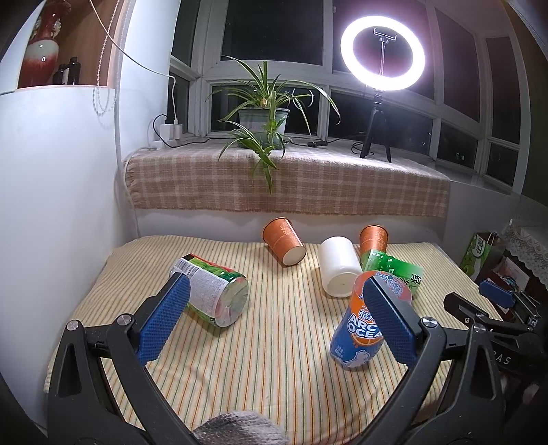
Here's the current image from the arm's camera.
> If I'm looking through this camera, how far away is pixel column 233, row 53?
929 mm
> So how far is the blue-and-orange cup at column 363, row 329 from pixel column 311, row 41?
1357 mm
> How far is it from the striped table at column 274, row 342 over to pixel column 332, row 133?
1184 mm
> Where along the depth axis is the blue-and-orange cup at column 363, row 329, counting from the camera?
178 mm
> If you stretched a string from the white cup at column 339, row 270 straight to pixel column 105, row 207, how long would it be?
529 mm
> what is distance between pixel column 233, row 53 and pixel column 401, row 334
1343 mm
> Could you check which is nearer to the camera, the white cup at column 339, row 270 or the striped table at column 274, row 342?
The striped table
